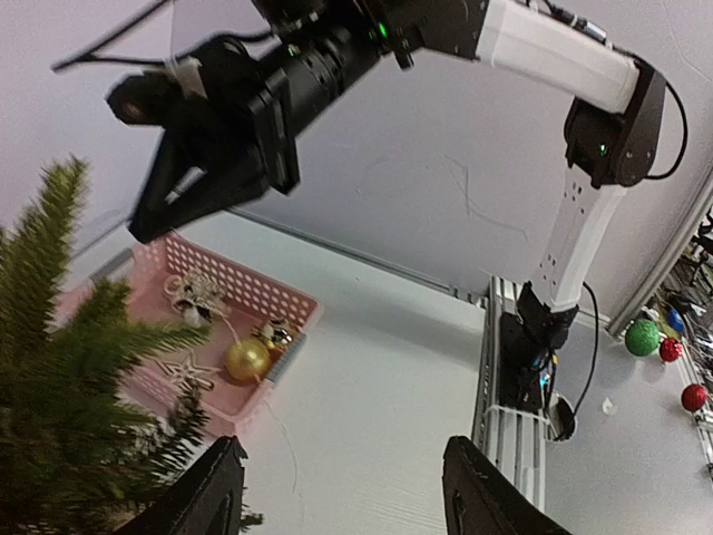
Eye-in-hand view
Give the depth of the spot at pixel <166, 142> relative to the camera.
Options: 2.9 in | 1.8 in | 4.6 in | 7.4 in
7.4 in
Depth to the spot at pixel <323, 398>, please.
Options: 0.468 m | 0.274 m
0.468 m
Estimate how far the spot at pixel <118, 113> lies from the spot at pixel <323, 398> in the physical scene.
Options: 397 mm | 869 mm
397 mm
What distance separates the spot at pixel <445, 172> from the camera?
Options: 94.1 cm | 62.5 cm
62.5 cm
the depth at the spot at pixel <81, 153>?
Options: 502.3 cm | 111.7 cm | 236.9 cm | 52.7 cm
52.7 cm
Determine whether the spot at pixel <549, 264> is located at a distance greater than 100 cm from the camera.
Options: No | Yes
No
